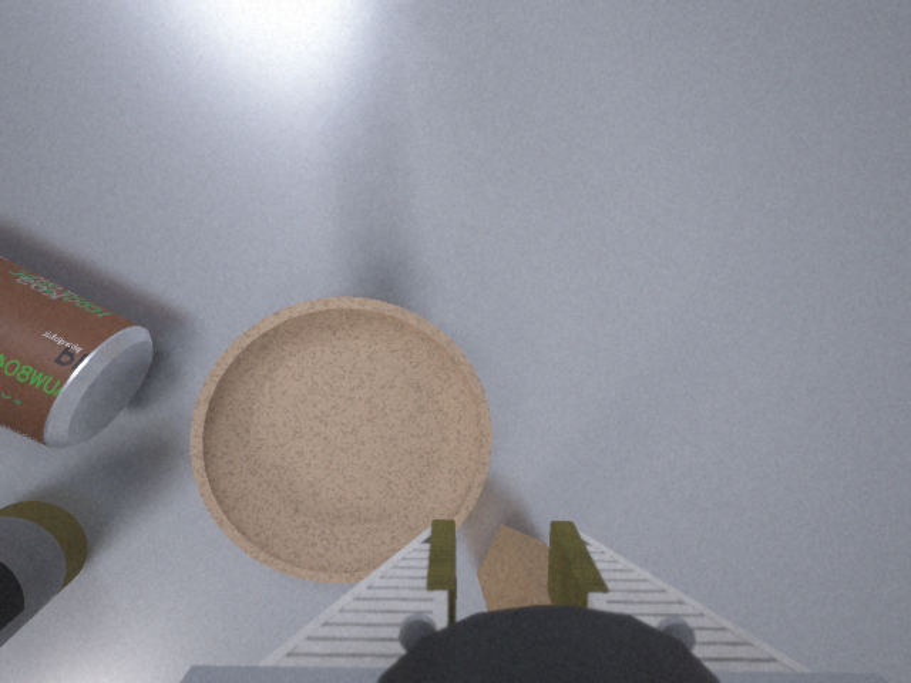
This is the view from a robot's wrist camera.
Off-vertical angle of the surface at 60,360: 63°
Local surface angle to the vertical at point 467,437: 53°
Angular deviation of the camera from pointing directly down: 10°
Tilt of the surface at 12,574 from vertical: 0°
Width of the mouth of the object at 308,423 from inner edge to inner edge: 12 cm
